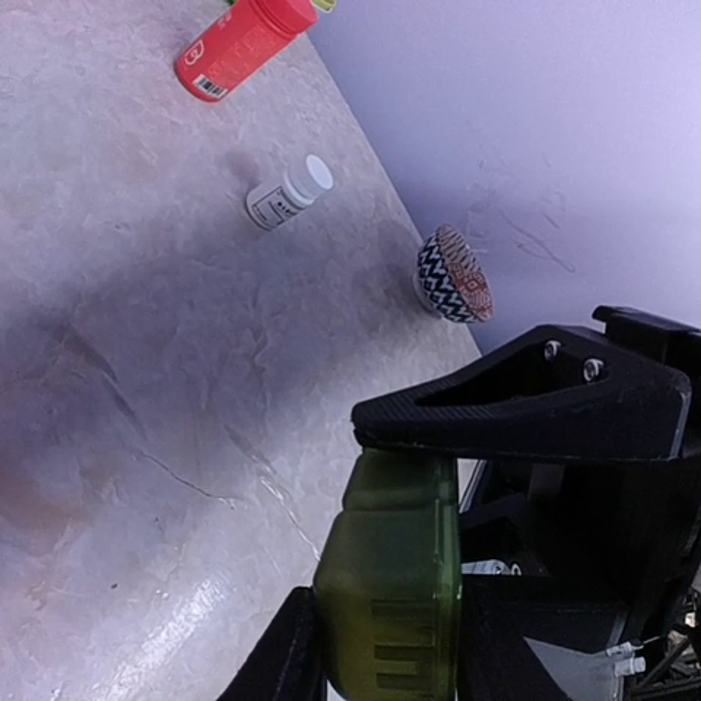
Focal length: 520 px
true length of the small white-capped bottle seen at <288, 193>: 0.066 meters
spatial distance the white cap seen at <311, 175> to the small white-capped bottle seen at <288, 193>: 0.021 meters
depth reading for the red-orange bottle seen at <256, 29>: 0.309 meters
